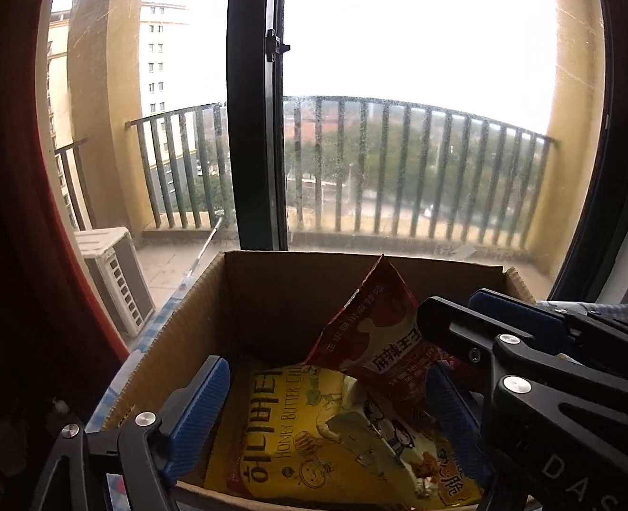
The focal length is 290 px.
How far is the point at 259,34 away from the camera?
37.7 cm

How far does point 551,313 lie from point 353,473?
135mm

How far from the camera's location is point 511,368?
0.059 m

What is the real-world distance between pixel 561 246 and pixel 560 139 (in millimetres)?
282

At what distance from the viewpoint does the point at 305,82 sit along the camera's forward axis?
1.577 feet

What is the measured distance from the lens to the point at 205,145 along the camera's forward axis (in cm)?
193.3

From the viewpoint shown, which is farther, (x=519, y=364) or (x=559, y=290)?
(x=559, y=290)

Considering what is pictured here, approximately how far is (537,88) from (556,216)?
31.0 cm

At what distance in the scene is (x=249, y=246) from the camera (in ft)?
1.906

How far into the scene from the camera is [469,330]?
8.7 centimetres

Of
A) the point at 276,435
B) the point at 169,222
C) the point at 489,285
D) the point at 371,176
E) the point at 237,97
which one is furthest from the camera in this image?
the point at 169,222

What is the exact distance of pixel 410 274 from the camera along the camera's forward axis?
0.233 metres

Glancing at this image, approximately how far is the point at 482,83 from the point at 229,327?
59.5cm

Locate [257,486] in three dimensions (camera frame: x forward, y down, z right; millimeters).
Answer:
(141, 145, -38)

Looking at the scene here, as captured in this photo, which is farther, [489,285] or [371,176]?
[371,176]

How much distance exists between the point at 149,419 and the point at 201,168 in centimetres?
224.2

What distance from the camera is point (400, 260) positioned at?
230 mm

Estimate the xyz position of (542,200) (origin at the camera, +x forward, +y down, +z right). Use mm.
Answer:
(516, -143, 522)

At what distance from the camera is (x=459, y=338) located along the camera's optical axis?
85 mm

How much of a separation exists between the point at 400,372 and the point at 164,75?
7.319ft

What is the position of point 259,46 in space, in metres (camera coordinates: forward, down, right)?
(0.388, -0.347, -0.092)

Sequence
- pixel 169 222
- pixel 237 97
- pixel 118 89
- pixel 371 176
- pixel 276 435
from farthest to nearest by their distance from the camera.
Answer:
1. pixel 169 222
2. pixel 118 89
3. pixel 371 176
4. pixel 237 97
5. pixel 276 435

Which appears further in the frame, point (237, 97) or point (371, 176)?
point (371, 176)
